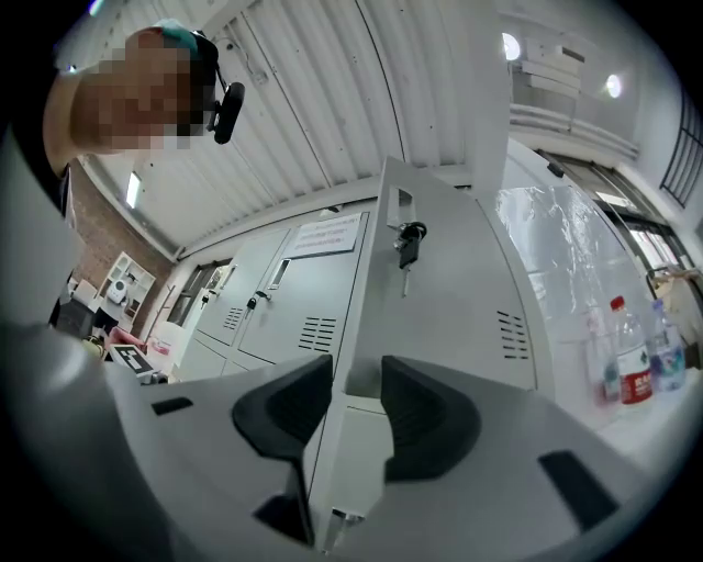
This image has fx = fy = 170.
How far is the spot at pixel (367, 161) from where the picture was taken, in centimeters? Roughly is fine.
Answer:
127 centimeters
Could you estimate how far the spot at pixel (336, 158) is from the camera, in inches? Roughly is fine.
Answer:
50 inches
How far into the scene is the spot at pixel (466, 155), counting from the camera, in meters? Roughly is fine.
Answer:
0.99 meters
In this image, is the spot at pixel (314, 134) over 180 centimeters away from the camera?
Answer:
no
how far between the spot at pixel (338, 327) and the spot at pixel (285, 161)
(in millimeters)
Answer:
1726 millimeters
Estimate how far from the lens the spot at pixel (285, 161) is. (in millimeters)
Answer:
1337 millimeters
